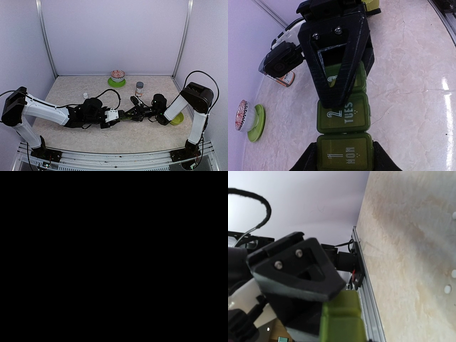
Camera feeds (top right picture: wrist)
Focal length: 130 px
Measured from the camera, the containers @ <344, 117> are 3.4in away.
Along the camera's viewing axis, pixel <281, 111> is 13.3in out.
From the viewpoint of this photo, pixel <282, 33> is 5.5in away.
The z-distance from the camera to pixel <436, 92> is 6.4in.
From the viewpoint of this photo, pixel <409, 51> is 8.6in away.
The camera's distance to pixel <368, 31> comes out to 4.0in.
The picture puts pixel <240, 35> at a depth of 17.3in.
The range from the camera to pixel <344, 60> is 3.6in.
